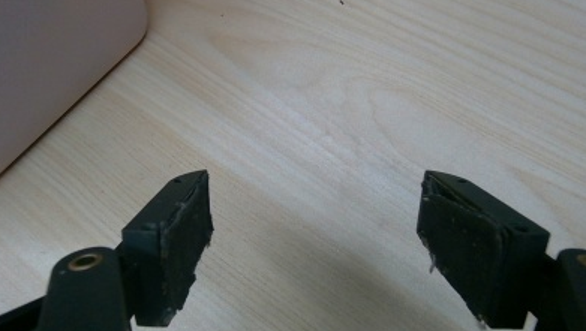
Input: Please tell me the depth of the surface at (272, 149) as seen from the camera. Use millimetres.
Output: 149 mm.
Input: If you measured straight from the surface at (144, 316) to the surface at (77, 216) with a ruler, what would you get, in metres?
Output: About 0.095 m.
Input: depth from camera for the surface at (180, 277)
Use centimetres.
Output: I'd say 7.4 cm.
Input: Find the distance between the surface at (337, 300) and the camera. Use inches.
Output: Approximately 5.0 in.
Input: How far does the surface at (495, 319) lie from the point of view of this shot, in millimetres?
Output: Close to 69 mm.
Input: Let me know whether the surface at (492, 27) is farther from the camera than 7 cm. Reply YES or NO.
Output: YES
